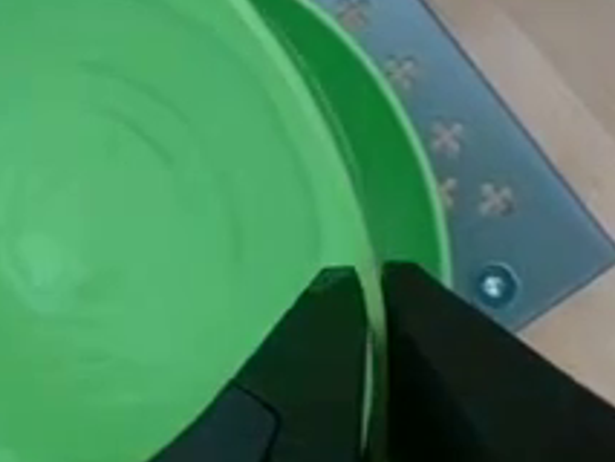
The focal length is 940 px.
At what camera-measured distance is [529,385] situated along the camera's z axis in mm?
75

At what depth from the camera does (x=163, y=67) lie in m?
0.134

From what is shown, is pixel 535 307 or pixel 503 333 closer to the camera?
pixel 503 333

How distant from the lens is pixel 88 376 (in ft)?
0.496

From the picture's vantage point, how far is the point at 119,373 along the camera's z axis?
0.492 ft

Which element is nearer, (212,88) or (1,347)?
(212,88)

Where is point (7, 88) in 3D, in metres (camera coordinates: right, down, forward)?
(-0.047, -0.022, 0.143)

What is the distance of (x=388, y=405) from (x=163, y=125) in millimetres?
62

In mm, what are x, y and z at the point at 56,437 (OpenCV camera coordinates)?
(-41, 33, 153)

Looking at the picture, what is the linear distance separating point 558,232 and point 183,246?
0.264 feet

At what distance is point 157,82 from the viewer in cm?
13.5

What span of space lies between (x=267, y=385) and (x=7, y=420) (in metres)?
0.095

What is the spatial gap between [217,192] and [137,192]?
0.044ft

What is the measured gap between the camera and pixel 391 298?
94mm

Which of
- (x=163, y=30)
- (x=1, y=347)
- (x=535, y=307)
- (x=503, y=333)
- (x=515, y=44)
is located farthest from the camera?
(x=515, y=44)

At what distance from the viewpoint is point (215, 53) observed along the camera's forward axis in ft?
0.425

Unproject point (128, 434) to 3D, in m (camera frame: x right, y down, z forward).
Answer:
(-0.028, 0.032, 0.150)

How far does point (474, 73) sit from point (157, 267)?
0.267 ft

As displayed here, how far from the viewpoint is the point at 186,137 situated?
137 mm

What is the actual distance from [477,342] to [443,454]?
1.1 centimetres

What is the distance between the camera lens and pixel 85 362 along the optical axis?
0.151 metres

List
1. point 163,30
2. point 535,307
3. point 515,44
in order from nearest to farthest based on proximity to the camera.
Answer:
point 163,30, point 535,307, point 515,44
